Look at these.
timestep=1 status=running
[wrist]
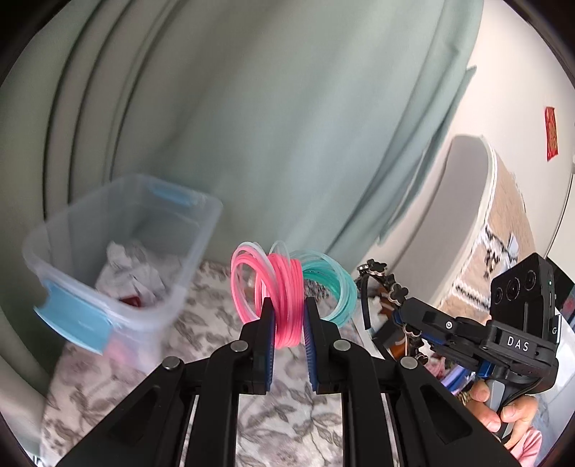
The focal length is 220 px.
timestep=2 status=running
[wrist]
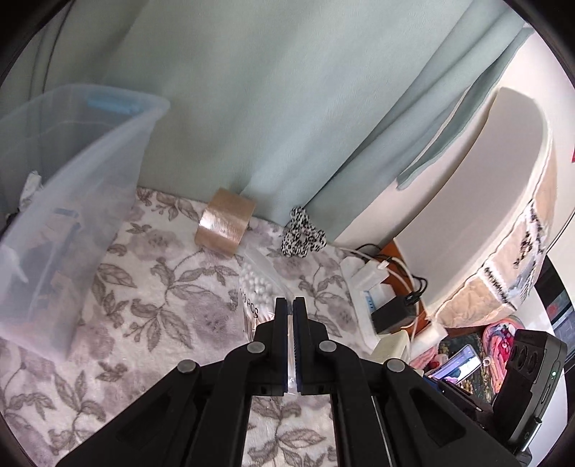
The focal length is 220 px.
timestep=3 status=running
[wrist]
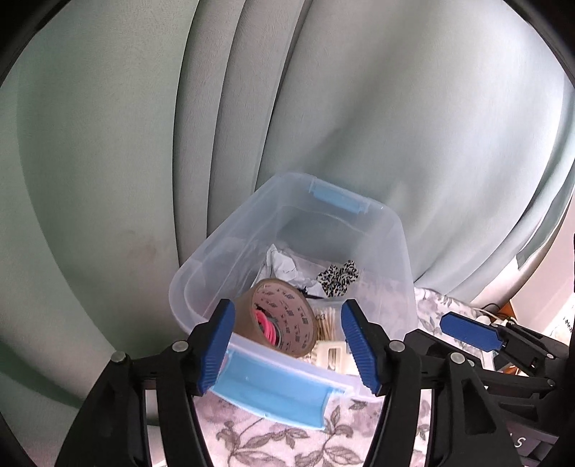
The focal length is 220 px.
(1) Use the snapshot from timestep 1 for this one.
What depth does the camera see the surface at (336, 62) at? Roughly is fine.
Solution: Approximately 0.24 metres.
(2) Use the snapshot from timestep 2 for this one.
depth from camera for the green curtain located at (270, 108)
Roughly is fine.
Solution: Approximately 0.22 metres.
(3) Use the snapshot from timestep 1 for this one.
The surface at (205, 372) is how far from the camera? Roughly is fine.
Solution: Approximately 0.06 metres.
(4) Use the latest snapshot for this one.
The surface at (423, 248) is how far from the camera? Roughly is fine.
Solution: Approximately 0.36 metres.
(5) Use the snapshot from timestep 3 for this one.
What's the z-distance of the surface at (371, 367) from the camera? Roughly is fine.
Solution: Approximately 0.07 metres.
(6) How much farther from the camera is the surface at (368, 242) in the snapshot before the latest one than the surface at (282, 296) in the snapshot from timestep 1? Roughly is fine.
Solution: 0.36 metres.
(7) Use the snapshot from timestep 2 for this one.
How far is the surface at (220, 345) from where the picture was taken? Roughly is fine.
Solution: Approximately 0.21 metres.
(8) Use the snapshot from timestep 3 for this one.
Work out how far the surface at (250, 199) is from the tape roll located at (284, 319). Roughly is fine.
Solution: Approximately 0.15 metres.
